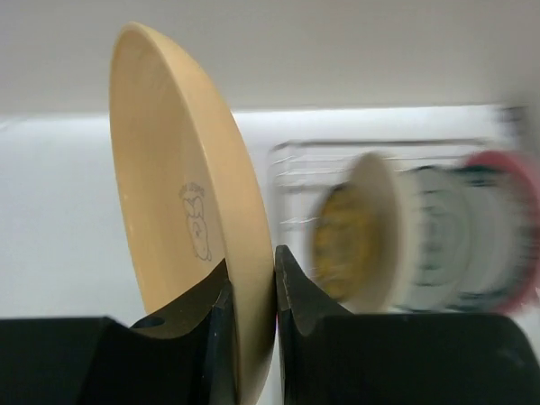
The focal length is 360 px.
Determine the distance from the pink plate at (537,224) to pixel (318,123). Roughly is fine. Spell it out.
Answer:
Thirty-six centimetres.
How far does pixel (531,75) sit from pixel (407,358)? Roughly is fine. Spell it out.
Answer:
Seventy-two centimetres.
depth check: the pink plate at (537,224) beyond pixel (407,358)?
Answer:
Yes.
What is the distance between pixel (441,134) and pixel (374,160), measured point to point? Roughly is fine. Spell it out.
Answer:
Twenty-seven centimetres.
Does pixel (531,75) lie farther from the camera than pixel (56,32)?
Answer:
Yes.
